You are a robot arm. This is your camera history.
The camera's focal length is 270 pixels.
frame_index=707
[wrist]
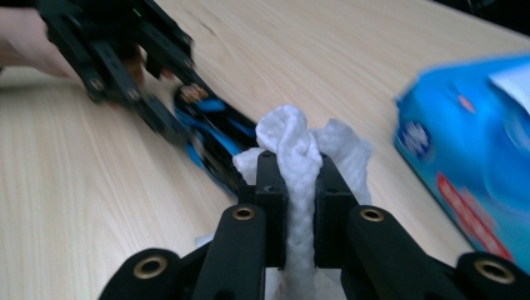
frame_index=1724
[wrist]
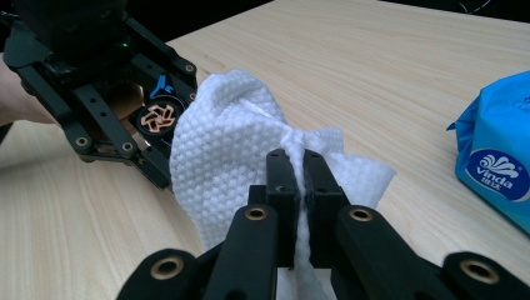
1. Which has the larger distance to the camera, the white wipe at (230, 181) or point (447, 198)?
point (447, 198)
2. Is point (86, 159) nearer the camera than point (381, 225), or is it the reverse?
point (381, 225)
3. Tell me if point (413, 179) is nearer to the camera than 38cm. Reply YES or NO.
YES
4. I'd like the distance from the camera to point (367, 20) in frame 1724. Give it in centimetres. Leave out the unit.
42.1
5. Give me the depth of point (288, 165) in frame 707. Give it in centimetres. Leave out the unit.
8.7
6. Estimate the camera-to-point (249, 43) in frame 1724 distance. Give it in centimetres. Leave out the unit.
42.3
